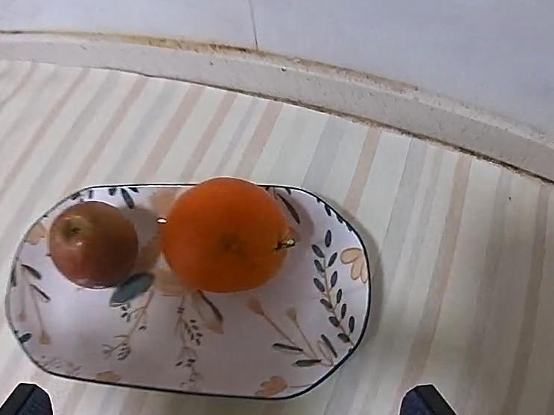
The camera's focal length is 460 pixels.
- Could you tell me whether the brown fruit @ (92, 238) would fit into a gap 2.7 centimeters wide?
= No.
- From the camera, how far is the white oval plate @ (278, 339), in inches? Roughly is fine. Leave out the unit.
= 13
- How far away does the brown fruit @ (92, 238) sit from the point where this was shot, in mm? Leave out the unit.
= 307
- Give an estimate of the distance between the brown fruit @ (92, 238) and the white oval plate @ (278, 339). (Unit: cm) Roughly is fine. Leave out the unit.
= 15
